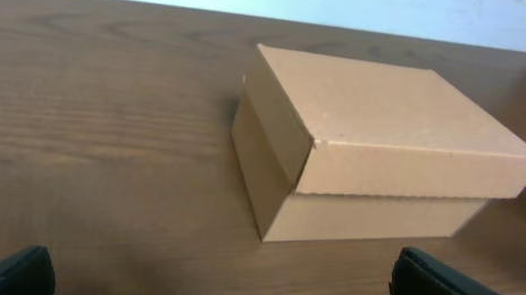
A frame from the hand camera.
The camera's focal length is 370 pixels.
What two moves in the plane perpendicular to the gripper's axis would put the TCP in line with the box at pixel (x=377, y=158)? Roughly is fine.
To line the gripper up with the box at pixel (x=377, y=158) in its own frame, it should move 10 centimetres right and 4 centimetres down.
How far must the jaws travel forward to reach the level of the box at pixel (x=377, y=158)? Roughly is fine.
Depth-wise, along the approach, the box at pixel (x=377, y=158) lies in front of the fingers by 13 centimetres.
